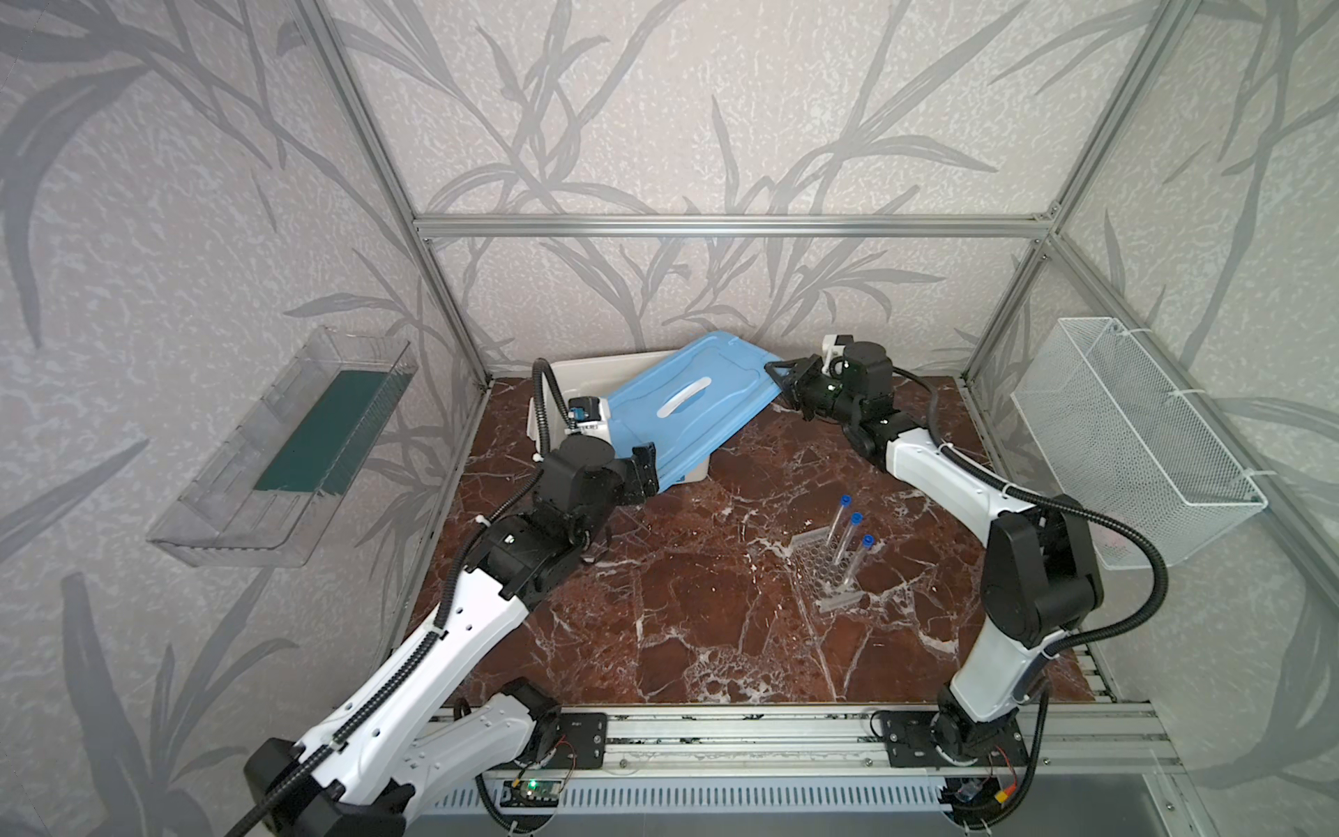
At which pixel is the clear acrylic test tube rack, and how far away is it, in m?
(835, 586), 0.902 m
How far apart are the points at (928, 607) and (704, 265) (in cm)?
77.0
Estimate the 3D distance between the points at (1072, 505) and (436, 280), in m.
1.10
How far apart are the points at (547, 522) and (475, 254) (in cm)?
72.1
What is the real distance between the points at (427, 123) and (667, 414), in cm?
61.9
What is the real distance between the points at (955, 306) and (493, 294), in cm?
101.1
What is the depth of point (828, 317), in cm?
116.6
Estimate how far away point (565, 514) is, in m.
0.51
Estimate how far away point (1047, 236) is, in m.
0.97
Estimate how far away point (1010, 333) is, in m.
1.14
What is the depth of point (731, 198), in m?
0.95
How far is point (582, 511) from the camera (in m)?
0.53
